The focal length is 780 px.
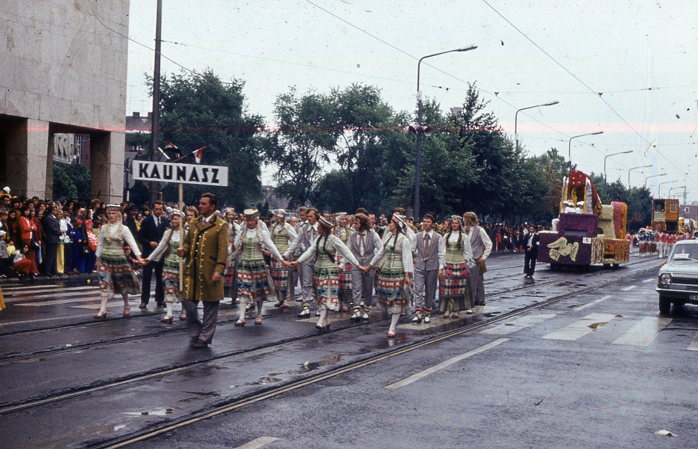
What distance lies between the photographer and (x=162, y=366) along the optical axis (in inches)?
316

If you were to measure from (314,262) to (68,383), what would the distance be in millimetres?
7267

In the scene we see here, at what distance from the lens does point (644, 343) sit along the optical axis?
10.5 m

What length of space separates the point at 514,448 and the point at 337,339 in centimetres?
516

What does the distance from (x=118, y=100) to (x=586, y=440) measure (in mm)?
24185

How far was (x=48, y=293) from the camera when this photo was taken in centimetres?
1490

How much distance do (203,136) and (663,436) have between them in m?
53.9

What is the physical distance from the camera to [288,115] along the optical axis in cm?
6981

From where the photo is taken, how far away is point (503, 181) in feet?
142

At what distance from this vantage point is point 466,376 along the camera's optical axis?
25.8 feet

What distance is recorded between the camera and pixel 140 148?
2438 inches

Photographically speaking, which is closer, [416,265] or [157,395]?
[157,395]

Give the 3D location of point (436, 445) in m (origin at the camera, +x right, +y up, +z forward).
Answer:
(0.60, -1.51, 5.34)

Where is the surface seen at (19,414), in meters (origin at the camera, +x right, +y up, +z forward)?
(-2.51, -1.45, 5.96)

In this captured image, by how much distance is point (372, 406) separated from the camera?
255 inches

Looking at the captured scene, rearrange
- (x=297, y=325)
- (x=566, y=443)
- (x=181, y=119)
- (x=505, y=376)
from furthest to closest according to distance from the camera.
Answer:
(x=181, y=119) → (x=297, y=325) → (x=505, y=376) → (x=566, y=443)

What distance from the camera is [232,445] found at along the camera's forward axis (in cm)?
522

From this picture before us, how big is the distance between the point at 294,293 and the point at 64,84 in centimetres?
1331

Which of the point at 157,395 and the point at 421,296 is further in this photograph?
the point at 421,296

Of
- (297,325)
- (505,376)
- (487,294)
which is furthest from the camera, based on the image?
(487,294)

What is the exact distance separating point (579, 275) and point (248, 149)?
126 ft

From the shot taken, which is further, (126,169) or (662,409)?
(126,169)

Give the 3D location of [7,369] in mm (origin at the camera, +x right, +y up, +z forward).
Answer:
(-3332, -1418, 7633)
